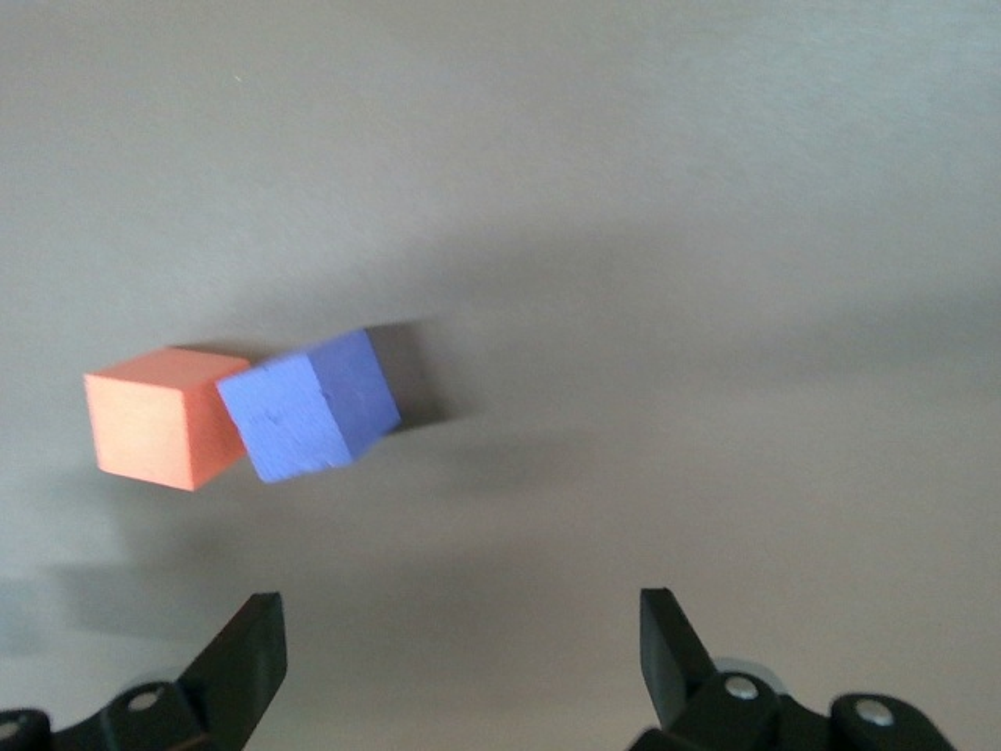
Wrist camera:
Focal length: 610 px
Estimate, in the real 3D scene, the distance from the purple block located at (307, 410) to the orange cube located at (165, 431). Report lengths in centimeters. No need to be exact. 9 cm.
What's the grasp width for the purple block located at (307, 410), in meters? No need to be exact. 0.08 m.
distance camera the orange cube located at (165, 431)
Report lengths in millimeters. 323 mm.
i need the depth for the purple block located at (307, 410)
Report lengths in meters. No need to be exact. 0.30 m.
